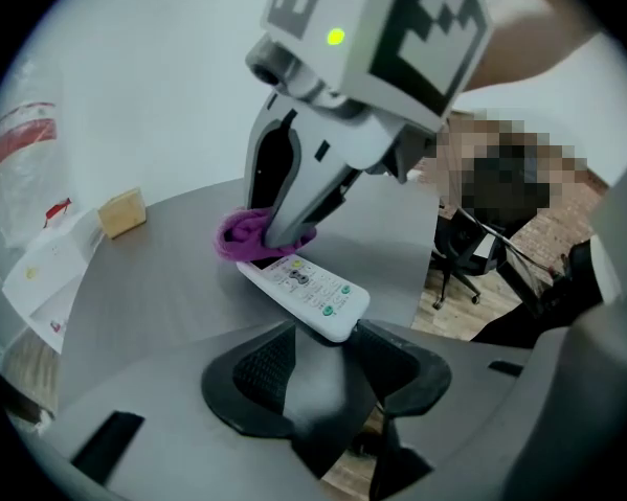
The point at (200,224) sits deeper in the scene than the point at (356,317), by 19.0 centimeters.
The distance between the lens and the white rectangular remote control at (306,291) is 11.6 centimeters.
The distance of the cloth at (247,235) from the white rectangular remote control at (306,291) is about 6.9 centimeters.
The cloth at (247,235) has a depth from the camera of 13.1 centimeters.
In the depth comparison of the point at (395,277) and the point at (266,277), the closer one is the point at (266,277).
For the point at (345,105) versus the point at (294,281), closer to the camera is the point at (345,105).
